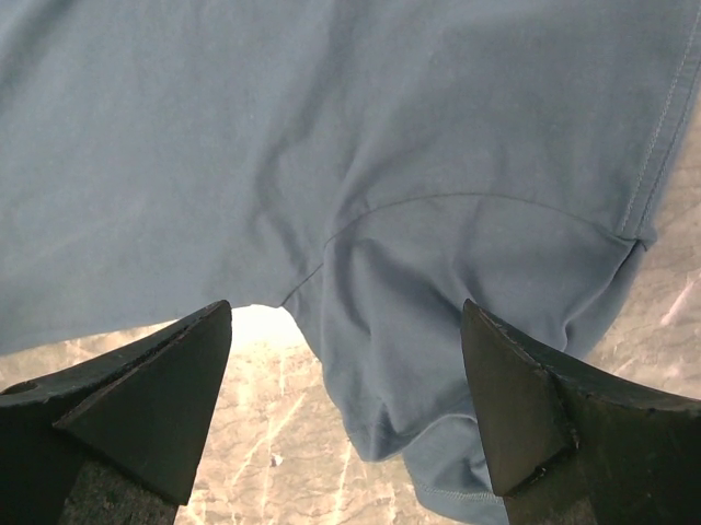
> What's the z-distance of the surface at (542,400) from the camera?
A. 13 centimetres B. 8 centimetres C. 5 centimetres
B
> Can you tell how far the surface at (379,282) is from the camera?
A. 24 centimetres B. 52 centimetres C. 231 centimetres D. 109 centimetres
A
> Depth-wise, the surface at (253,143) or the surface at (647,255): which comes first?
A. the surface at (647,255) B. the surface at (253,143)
A
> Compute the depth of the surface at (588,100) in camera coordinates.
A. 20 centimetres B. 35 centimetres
A
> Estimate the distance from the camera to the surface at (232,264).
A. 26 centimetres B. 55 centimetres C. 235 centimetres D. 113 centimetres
A
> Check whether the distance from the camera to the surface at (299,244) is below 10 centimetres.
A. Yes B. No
B
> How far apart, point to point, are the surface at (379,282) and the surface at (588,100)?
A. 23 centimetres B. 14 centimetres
B
